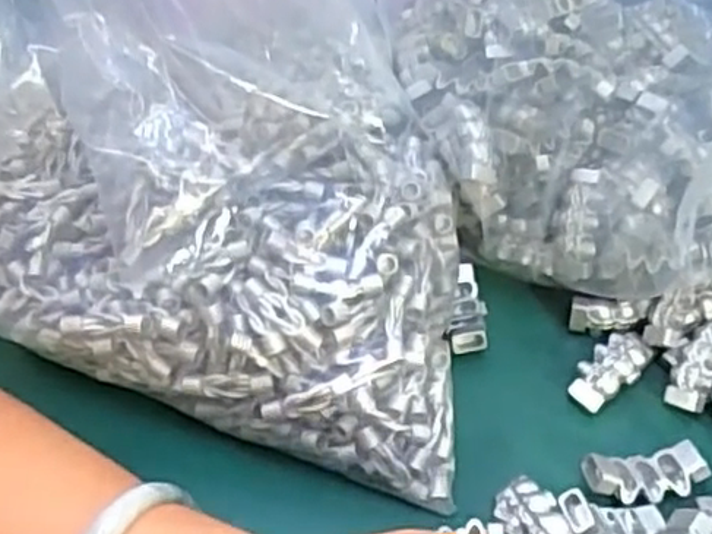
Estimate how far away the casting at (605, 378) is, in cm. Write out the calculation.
Endpoints: (575, 404), (640, 339)
True size ~ 4.0 cm
Size in pixels = sqrt((640 - 575)**2 + (404 - 339)**2) = 92 px
Focal length ~ 850 px
Distance from the camera = focal length * true size / size in pixels = 850 * 4.0 / 92 = 37.0 cm
